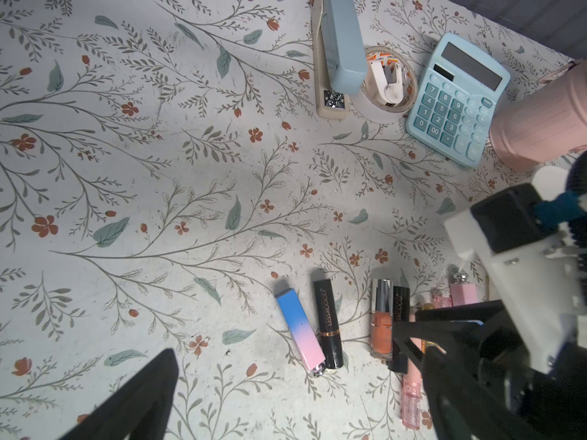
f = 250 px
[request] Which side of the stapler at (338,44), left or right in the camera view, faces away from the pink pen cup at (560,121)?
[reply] left
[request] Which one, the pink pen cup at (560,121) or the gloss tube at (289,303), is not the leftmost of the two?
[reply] the pink pen cup
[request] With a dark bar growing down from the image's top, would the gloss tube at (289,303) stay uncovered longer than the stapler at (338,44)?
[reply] yes
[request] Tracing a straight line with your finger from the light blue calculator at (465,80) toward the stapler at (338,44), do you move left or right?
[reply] left
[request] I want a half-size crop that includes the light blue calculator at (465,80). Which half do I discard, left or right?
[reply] left
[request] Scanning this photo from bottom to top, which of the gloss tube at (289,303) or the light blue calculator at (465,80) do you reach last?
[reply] the light blue calculator
